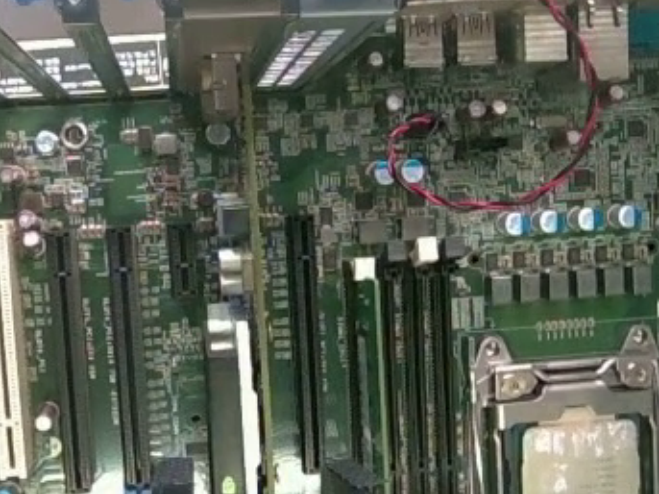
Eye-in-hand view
In the comparison between the processor socket at [579, 469] and the point at [48, 91], the closer to the camera is the point at [48, 91].
From where the picture was taken, the motherboard at [131, 160] is about 25.3 cm away.
The camera is separated from the point at [129, 27] by 16.5 cm.
Of the point at [600, 341] and the point at [95, 143], the more remote from the camera is the point at [600, 341].
The image puts the point at [392, 354] at a depth of 27.2 cm.
In the real scene, the processor socket at [579, 469] and the motherboard at [131, 160] are separated by 19.3 cm, point to point.
